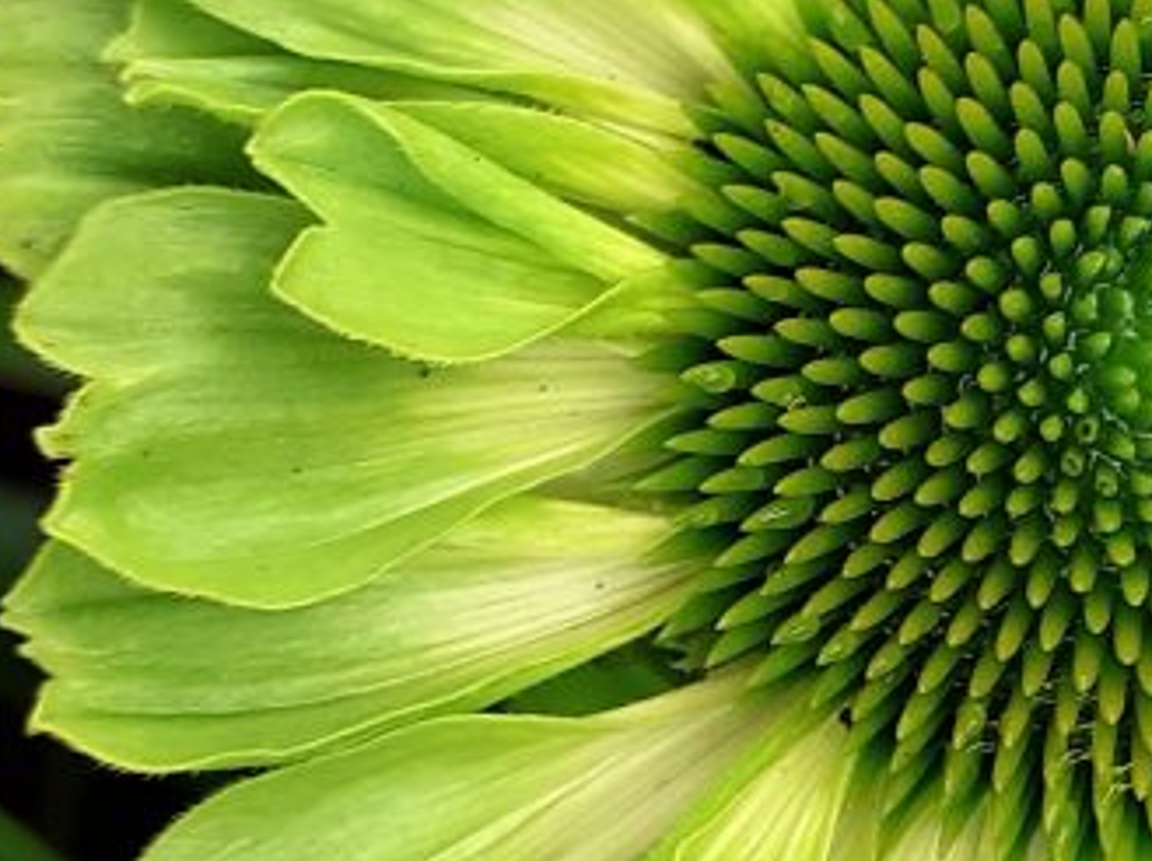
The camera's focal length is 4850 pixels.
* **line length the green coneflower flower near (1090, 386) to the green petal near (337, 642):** 2.8 cm.
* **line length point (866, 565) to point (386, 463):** 2.0 cm.
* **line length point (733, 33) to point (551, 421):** 1.4 cm.
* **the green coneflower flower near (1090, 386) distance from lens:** 16.3 cm.
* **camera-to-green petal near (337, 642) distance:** 14.9 cm.
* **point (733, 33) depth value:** 15.8 cm.
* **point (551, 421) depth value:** 15.7 cm.
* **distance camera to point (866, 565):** 16.1 cm.
